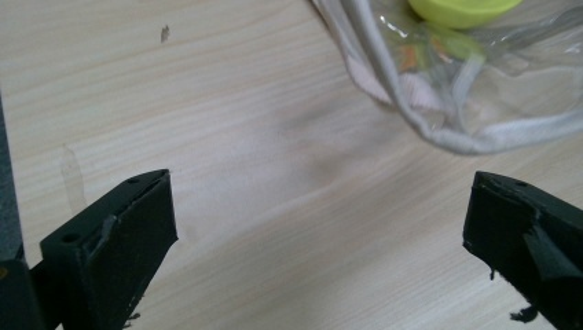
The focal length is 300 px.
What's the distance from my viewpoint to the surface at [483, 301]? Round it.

17 cm.

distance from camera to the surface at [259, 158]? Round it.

19 cm.

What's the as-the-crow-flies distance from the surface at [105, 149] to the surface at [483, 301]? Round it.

24 cm.

